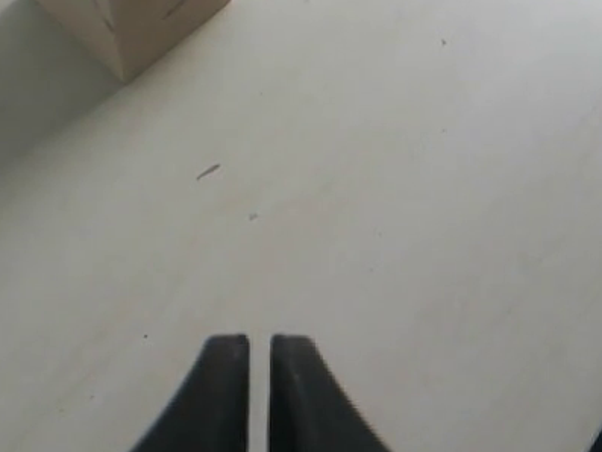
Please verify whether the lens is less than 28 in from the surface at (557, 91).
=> yes
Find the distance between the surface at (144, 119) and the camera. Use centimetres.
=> Maybe 37.4 cm.
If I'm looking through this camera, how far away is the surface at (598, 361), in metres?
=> It's about 0.362 m away.
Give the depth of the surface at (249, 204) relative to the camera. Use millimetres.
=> 366 mm from the camera.
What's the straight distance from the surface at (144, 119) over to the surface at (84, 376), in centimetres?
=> roughly 13.0 cm
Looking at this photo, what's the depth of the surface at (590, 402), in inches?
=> About 14.0 in.
